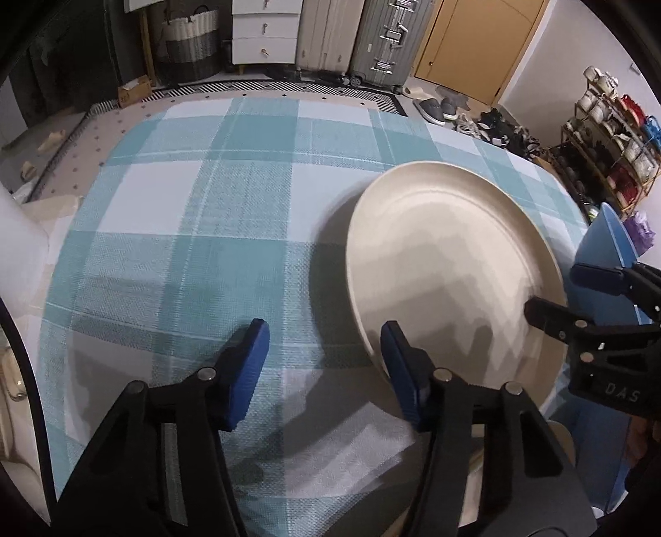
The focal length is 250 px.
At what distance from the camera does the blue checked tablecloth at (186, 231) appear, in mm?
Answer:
161 millimetres.
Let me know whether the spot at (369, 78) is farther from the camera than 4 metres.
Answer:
No.
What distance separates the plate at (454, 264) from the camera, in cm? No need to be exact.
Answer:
18 centimetres.
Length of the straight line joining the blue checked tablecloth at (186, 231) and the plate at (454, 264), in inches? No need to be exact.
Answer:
8 inches.
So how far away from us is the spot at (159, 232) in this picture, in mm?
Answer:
157 millimetres.
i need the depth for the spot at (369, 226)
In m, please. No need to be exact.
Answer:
0.17 metres.
